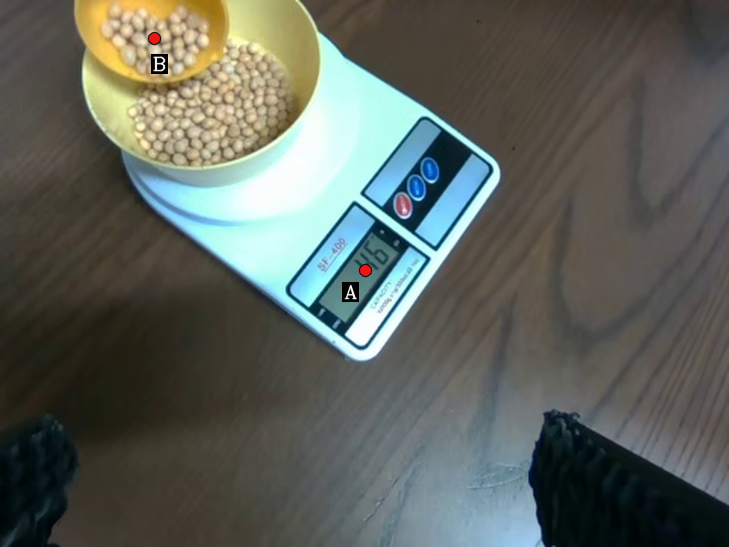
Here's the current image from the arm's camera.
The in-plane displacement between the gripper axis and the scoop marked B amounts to 8.0 cm left and 6.9 cm up.
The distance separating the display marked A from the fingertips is 19.0 cm.
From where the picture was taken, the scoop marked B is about 25.7 cm away.
